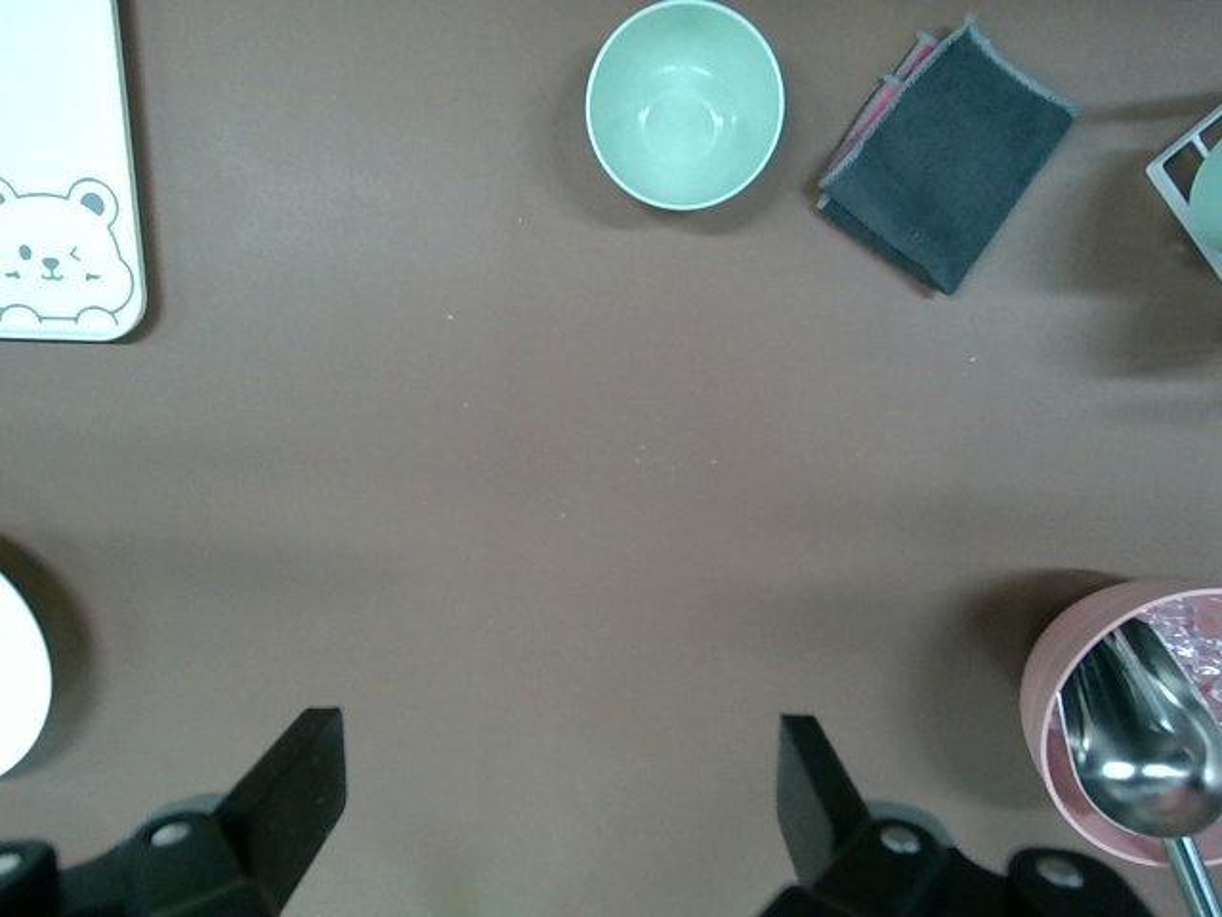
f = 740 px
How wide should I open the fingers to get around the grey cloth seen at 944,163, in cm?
14.5

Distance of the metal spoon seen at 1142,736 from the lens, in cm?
50.1

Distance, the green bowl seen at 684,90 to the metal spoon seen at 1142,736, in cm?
53.6

